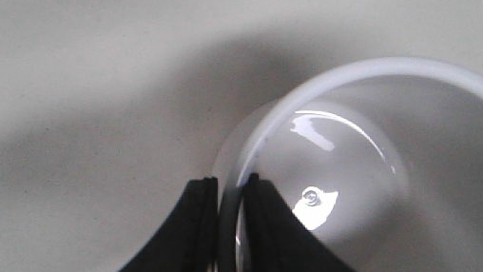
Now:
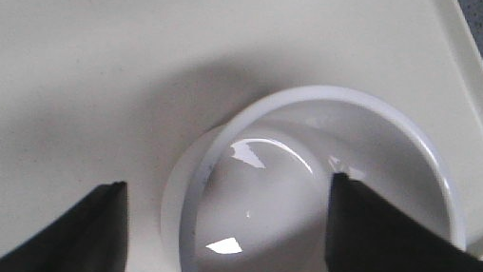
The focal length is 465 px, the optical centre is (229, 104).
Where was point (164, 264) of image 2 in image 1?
hidden
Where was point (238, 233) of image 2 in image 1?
hidden
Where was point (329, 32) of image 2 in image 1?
[376, 5]
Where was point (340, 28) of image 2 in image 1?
[388, 0]
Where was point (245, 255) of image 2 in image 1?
hidden
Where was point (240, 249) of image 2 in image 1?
hidden
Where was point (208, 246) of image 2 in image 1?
hidden
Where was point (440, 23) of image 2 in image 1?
out of view
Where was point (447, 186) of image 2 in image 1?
out of view
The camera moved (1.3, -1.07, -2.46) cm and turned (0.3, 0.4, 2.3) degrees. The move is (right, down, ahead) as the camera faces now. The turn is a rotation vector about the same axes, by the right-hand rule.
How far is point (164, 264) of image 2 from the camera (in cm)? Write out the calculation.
Same point in image 1: hidden, so can't triangulate
Depth by eye ≈ 21.0 cm
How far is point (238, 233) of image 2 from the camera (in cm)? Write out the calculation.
Same point in image 1: hidden, so can't triangulate
Depth by eye ≈ 21.9 cm
